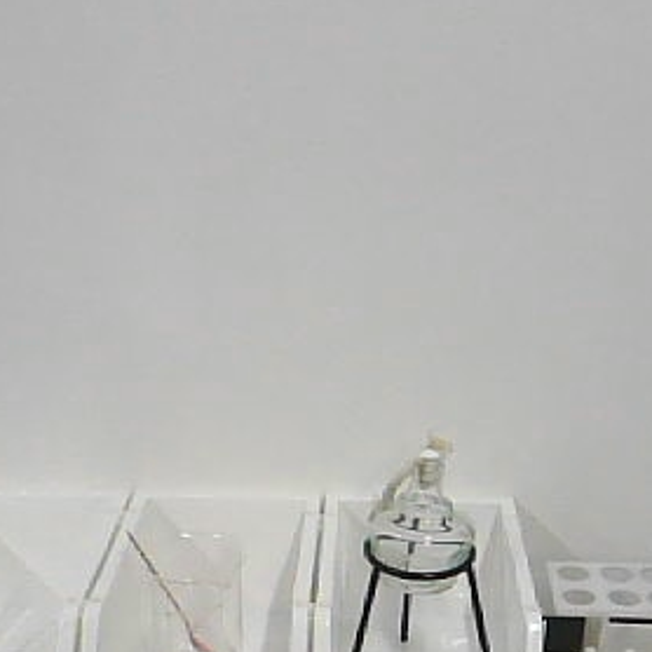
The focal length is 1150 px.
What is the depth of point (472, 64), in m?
0.81
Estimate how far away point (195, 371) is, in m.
0.91
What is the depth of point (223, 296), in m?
0.88
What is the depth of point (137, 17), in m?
0.80
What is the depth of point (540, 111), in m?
0.82
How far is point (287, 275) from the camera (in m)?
0.88
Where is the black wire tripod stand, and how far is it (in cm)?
(467, 571), 95.9 cm
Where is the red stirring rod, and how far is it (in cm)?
(205, 648), 92.2 cm
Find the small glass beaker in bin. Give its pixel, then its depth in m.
(200, 578), 0.964 m
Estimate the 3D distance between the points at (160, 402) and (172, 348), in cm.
4.6
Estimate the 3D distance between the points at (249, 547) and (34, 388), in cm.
21.6
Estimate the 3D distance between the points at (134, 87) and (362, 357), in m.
0.26
